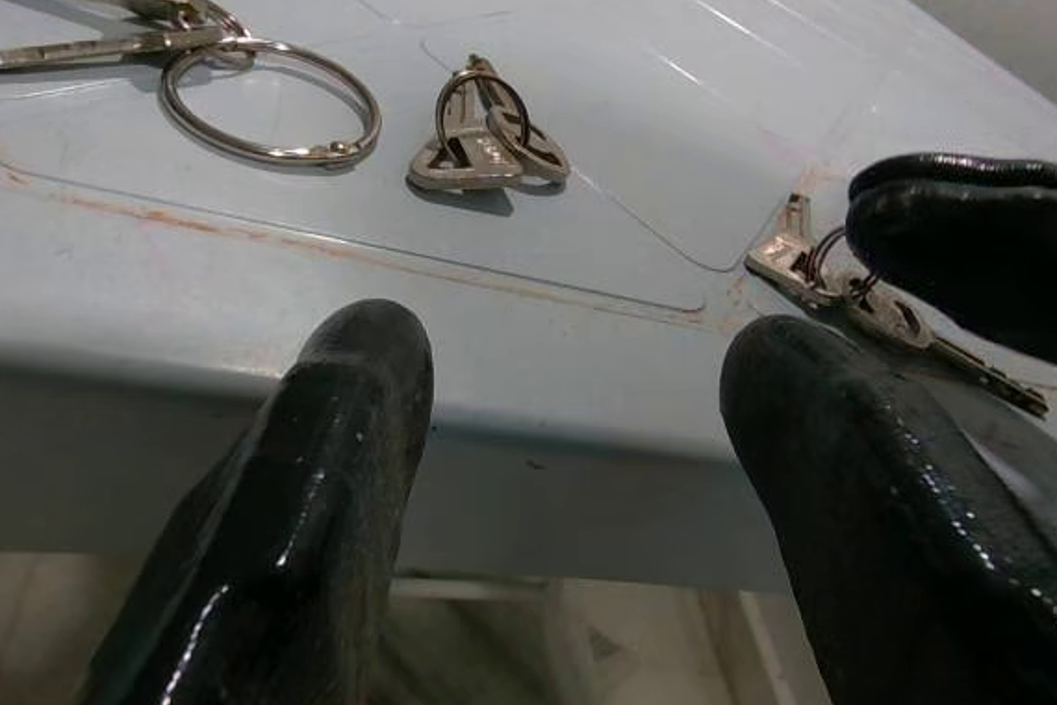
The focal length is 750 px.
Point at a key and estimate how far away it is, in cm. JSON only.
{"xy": [876, 310], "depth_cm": 17.4}
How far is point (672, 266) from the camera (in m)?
0.161
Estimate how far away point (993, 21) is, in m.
0.800
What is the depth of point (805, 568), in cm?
8.0
